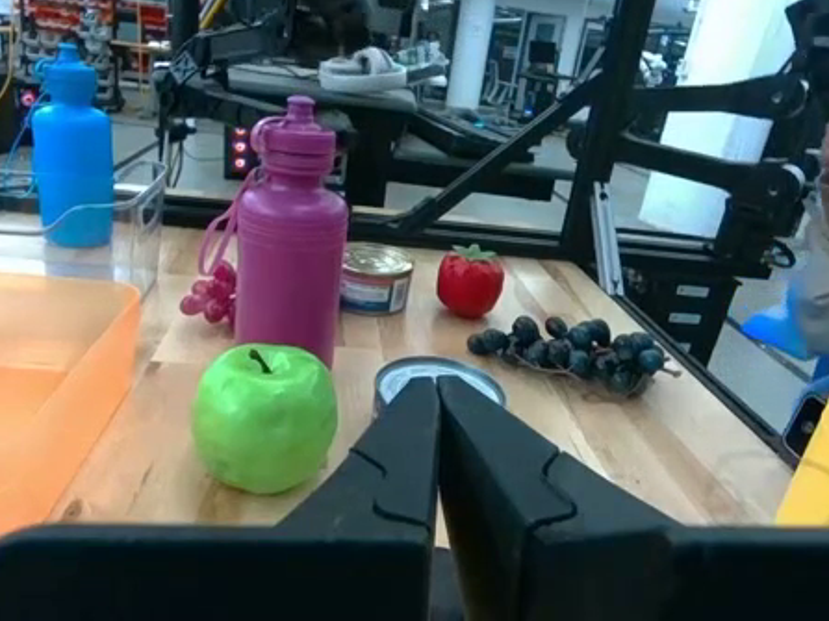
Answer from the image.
To drag a selection box from the center of the glossy green apple to the center of the blue bottle seen at (69, 123) in top-origin pixel coordinates, would the y displacement be negative or positive?
negative

Pulling a blind down over this picture from the top, which disappears first: the purple bottle seen at (292, 214) or the glossy green apple?
the purple bottle

Numbering them 1 and 2 from the left in this photo, which gets number 1, the glossy green apple or the blue bottle seen at (69, 123)?
the blue bottle

If the arm carries something sideways from the glossy green apple to the blue bottle seen at (69, 123), which direction does it move across the picture, right or left?
left

